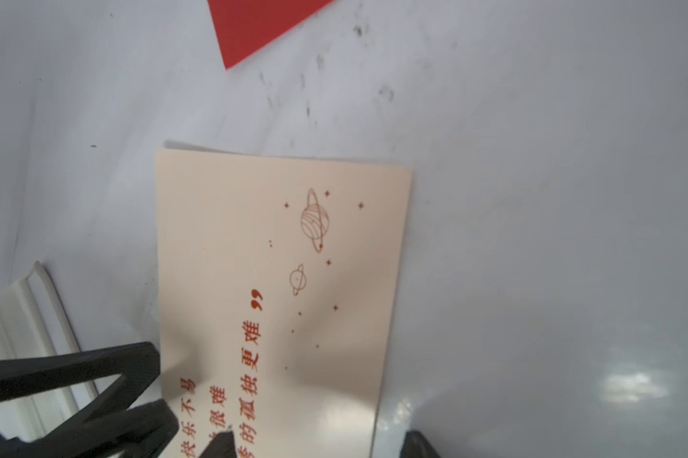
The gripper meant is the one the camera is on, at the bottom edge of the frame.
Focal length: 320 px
| range to the red card at (251,18) (metres) | 0.10 |
| left-right and up-down from the gripper axis to the red card at (251,18) (metres; use signs: + is right and up) | (-0.02, 0.11) |
